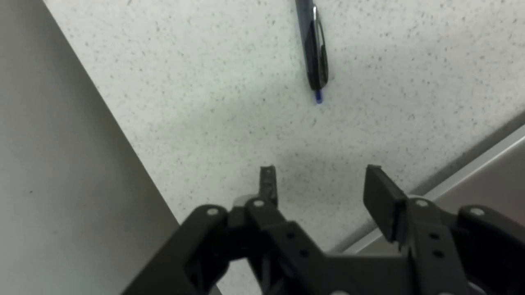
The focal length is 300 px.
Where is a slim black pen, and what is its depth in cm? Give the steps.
Position in the image: (310, 27)
Opposite edges: (304, 52), (325, 48)
Span in the image = sqrt((325 - 304)^2 + (52 - 48)^2) = 21 px
Actual span ≈ 1.3 cm
Depth = focal length * actual span / span in the image = 300 * 1.3 / 21 = 18.6 cm
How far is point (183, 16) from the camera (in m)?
0.191
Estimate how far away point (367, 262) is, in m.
0.093
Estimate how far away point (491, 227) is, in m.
0.107
